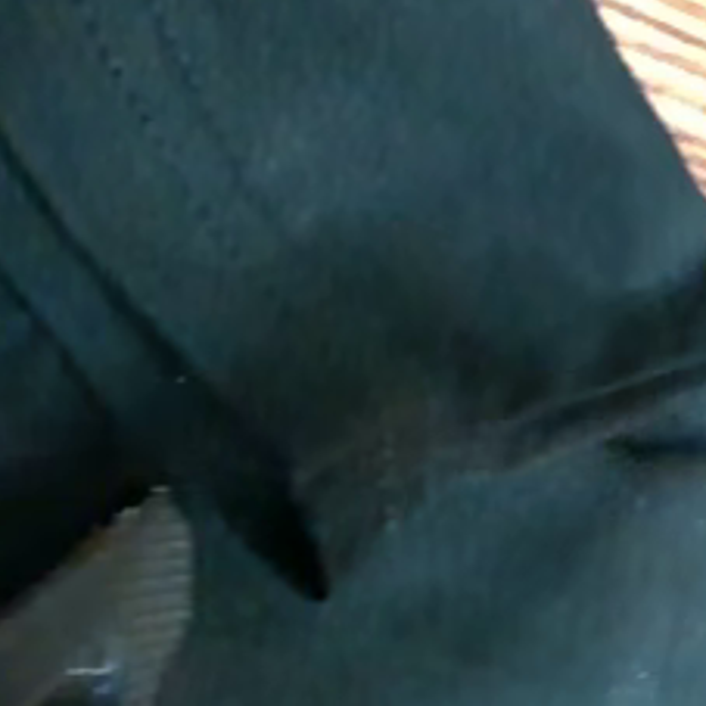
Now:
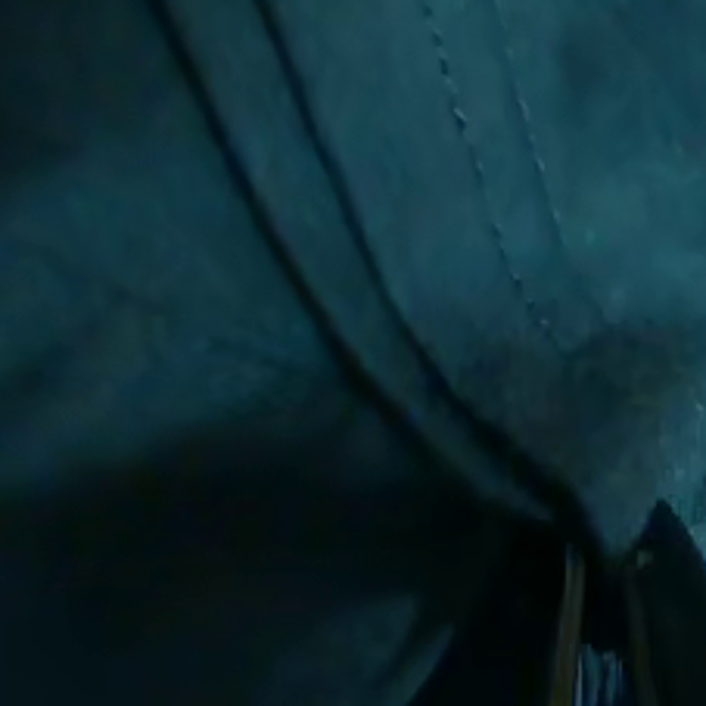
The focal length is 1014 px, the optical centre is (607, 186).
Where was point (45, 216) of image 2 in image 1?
out of view
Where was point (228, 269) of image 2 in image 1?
out of view
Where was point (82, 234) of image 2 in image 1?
out of view
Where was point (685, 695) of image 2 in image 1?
on the gripper
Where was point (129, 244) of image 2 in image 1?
out of view
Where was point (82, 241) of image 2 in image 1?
out of view
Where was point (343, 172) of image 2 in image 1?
out of view
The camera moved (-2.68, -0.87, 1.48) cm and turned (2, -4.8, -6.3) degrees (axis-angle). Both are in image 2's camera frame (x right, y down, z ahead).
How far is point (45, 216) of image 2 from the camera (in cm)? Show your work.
Same point in image 1: out of view, so can't triangulate
Estimated depth ≈ 7.6 cm
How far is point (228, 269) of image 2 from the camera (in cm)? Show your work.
Same point in image 1: out of view, so can't triangulate
Estimated depth ≈ 8.3 cm
